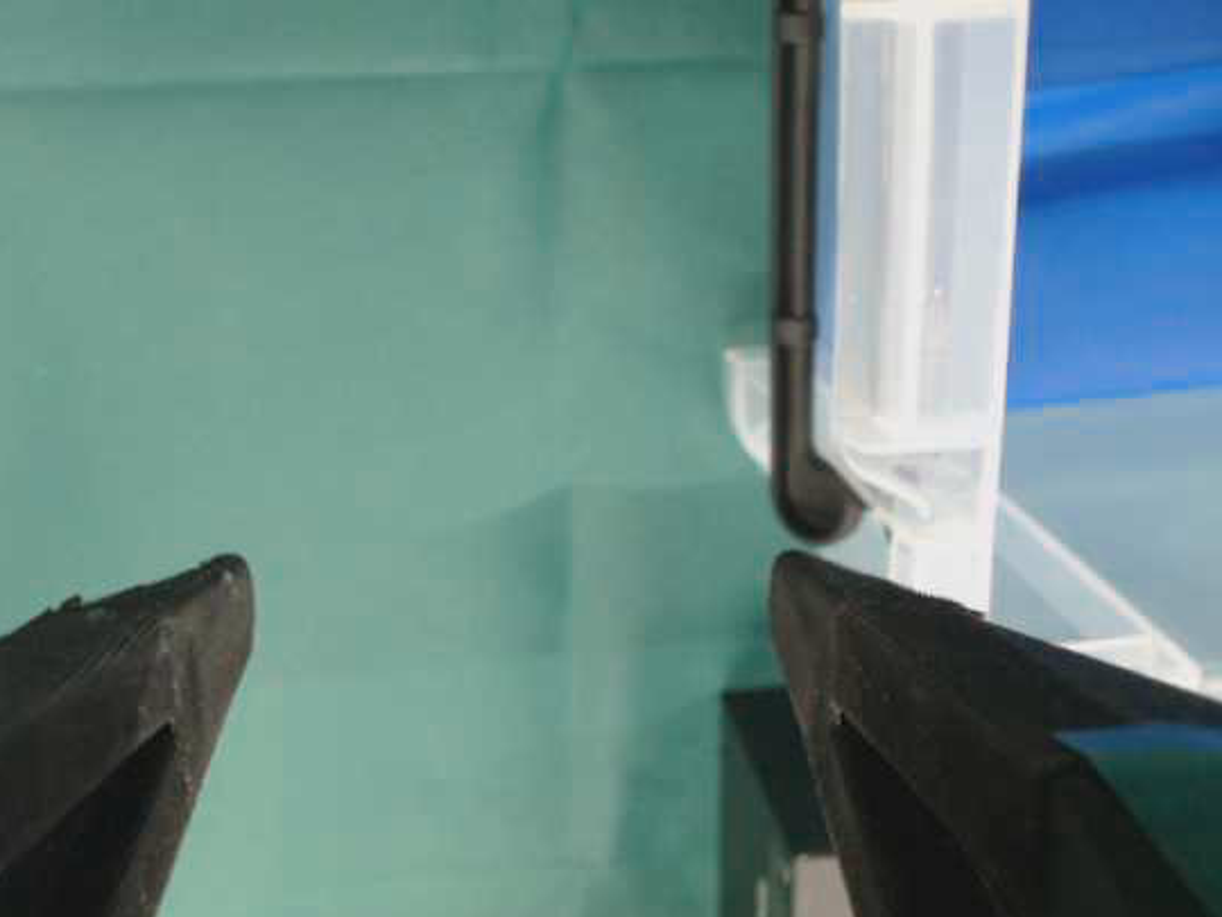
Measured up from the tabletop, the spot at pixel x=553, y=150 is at 0.0 cm.
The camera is 38.8 cm above the tabletop.
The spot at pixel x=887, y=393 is 15.7 cm above the tabletop.
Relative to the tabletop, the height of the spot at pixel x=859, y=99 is 15.0 cm.
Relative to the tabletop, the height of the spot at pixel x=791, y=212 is 9.5 cm.
